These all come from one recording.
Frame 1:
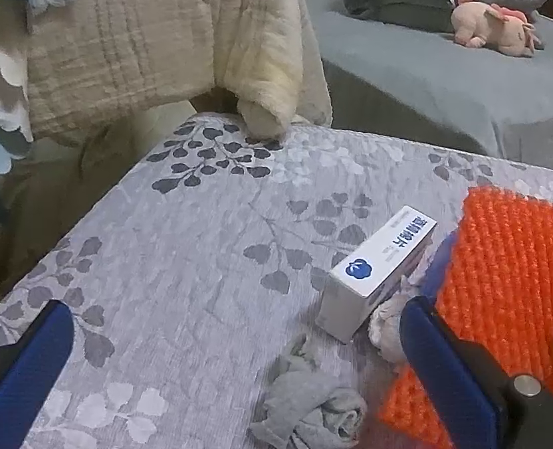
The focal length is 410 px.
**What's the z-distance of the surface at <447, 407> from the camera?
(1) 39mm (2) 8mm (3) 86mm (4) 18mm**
3

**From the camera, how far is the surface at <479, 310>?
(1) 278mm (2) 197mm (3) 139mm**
2

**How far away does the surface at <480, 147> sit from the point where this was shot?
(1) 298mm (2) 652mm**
2

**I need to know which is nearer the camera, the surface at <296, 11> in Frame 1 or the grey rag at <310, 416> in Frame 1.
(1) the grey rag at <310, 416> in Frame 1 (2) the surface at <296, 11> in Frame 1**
1

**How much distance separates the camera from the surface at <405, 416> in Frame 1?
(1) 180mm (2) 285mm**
1

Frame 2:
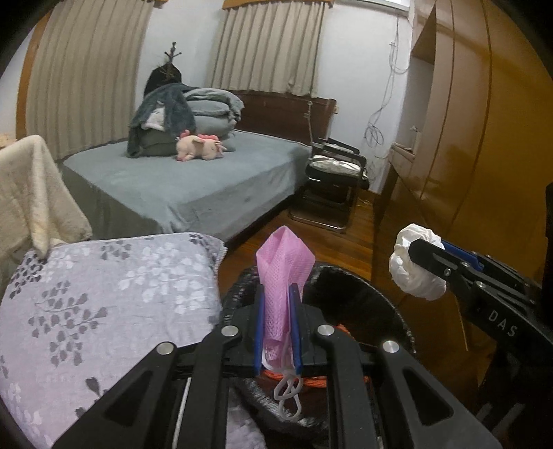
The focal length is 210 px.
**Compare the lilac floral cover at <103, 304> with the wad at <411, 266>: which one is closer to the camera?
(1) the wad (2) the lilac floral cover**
1

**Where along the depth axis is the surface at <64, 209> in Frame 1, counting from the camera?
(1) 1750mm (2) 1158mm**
2

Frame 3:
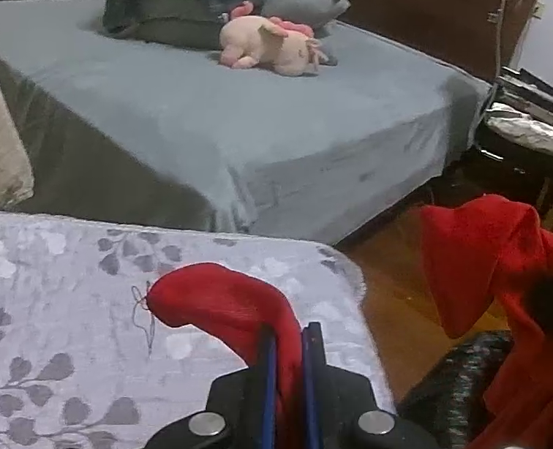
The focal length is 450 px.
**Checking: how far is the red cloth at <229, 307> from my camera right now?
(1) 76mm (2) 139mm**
2

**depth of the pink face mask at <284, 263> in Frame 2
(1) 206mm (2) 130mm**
2

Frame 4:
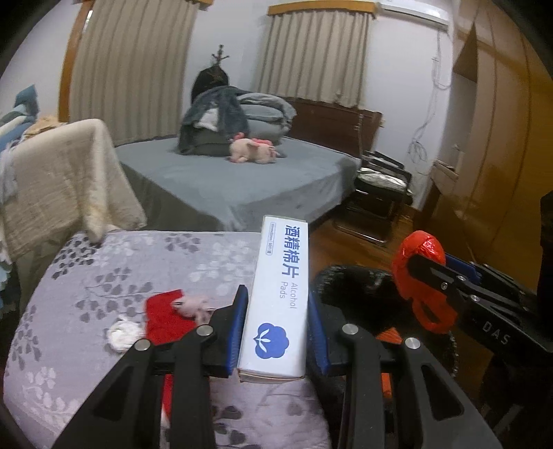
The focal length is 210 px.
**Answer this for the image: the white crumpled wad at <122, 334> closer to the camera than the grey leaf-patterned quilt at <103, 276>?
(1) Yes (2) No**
1

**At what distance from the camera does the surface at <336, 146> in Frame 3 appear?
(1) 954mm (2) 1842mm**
1

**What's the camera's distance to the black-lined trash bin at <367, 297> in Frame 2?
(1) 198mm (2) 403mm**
2

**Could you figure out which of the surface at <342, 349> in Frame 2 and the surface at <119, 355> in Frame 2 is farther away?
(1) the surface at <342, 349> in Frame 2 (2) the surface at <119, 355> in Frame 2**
2

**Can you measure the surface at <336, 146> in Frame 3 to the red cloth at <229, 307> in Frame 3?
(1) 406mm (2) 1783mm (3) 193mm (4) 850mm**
4

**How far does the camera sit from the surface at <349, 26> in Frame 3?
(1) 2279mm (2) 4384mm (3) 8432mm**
1

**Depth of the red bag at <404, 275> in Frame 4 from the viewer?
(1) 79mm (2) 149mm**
2

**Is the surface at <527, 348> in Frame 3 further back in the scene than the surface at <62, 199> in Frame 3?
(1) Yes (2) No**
2

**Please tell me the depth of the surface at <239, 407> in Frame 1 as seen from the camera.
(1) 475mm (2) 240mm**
2

